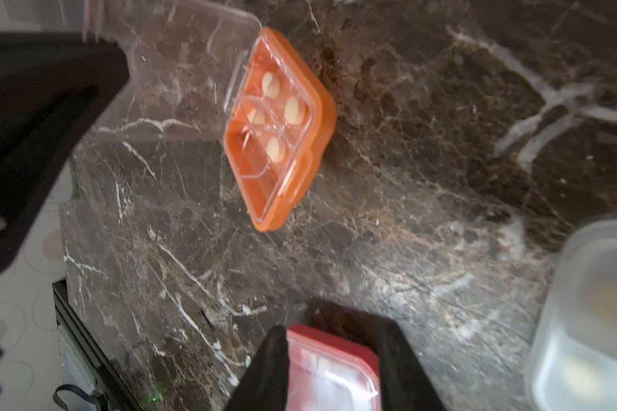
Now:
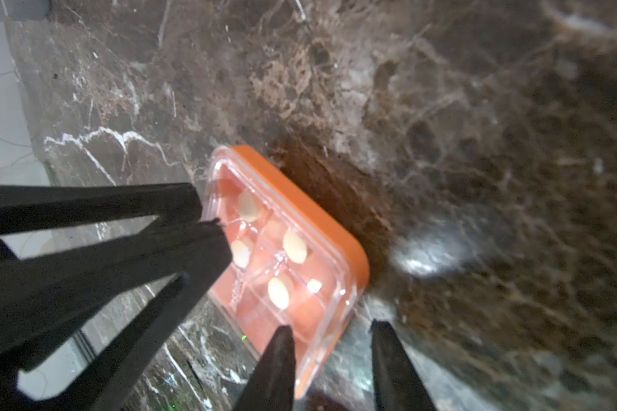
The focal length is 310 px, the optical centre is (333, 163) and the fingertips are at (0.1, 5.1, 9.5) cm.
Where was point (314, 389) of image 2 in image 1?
[313, 296]
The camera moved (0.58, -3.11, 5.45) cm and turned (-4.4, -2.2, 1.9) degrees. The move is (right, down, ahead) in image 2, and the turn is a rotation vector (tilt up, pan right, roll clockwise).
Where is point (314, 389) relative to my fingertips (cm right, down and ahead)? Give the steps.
In image 1: (313, 296)
Lens distortion: small
With the camera's turn undone = (313, 296) rotated by (4.4, 2.2, -1.9) degrees = (329, 269)
Parallax in y = 269 - 389 = -120 px
Pixels from centre = 269 - 163 = 106 px
Depth = (focal length * move down - pixels from centre * move ahead) / parallax = (310 * (-3.11) - 106 * 5.45) / (-120) = (-964.1 - 577.7) / (-120) = -1541.8 / (-120) = 12.8 cm
Right of the camera ≈ -0.8 cm
Down from the camera ≈ 8.7 cm
Offset = (right, down, depth) - fingertips = (-0.8, 8.7, 12.8) - (0.1, 5.1, 9.5) = (-0.9, 3.6, 3.3) cm
If I closed now, would that point be between the fingertips? no
